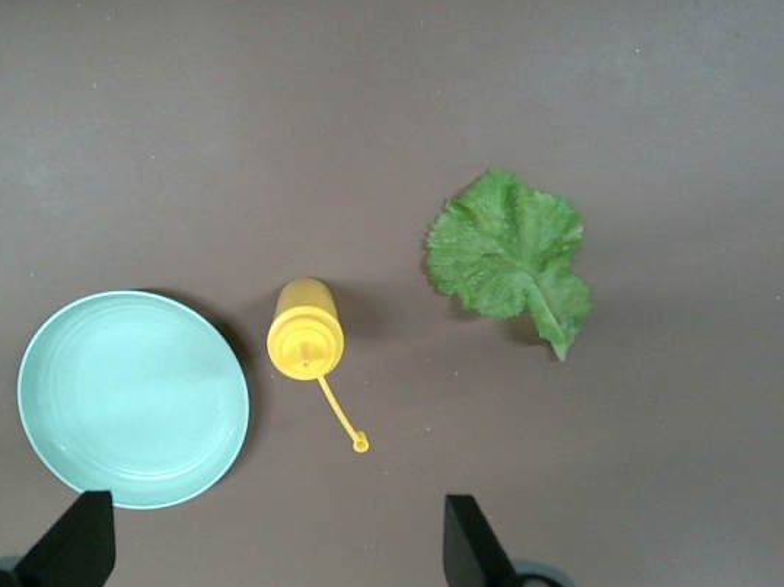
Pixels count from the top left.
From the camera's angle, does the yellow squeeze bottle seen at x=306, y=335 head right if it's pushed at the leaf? yes
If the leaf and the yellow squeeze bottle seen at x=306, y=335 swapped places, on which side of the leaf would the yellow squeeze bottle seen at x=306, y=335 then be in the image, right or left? right
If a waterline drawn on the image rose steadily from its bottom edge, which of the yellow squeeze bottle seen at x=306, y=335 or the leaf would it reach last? the leaf
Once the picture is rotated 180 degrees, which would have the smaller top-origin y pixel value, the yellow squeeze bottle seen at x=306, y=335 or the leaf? the yellow squeeze bottle
